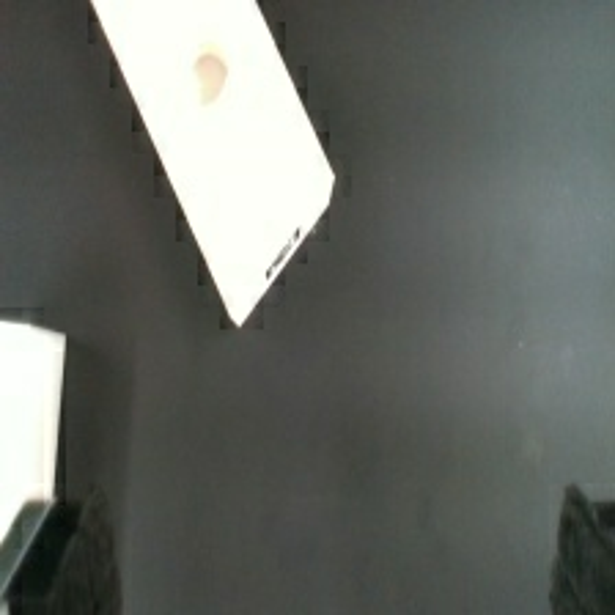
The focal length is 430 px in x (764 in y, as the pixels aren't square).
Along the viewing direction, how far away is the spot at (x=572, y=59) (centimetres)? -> Approximately 23.5 cm.
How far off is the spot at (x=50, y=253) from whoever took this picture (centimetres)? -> Approximately 21.4 cm.
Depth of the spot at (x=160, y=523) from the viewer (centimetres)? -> Approximately 20.9 cm.
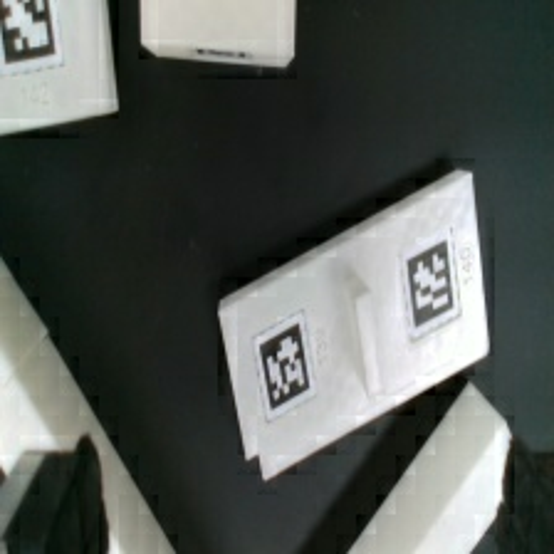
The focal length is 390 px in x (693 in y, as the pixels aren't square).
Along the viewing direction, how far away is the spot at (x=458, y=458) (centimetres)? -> Approximately 19.1 cm.
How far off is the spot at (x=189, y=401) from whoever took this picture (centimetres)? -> Approximately 19.4 cm.
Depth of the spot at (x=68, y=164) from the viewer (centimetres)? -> Approximately 17.5 cm.
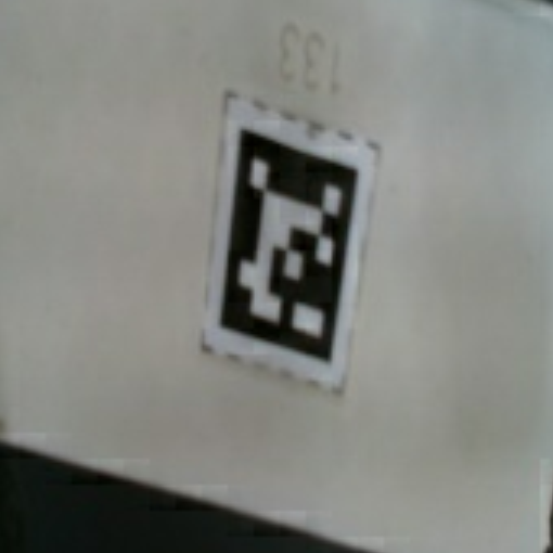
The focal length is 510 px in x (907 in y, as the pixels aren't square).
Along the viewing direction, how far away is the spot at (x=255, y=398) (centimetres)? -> Approximately 9.2 cm.
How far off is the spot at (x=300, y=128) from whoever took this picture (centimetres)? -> Approximately 8.2 cm.
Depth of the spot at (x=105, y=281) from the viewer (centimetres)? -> Approximately 8.6 cm.
